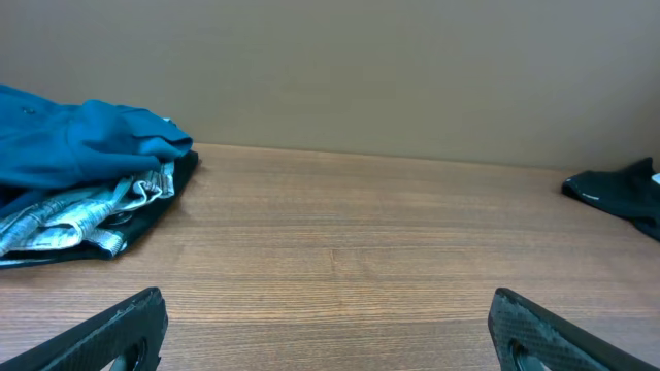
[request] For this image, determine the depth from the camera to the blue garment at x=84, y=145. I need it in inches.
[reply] I'd estimate 13.1 inches.
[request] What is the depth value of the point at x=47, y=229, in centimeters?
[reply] The depth is 31.1 centimeters.
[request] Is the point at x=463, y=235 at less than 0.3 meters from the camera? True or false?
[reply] False
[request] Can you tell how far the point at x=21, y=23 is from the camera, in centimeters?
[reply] It's roughly 47.2 centimeters from the lens.
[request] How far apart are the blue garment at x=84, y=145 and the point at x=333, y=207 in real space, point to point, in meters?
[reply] About 0.296 meters.
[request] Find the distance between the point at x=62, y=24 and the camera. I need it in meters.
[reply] Looks like 0.478 meters.
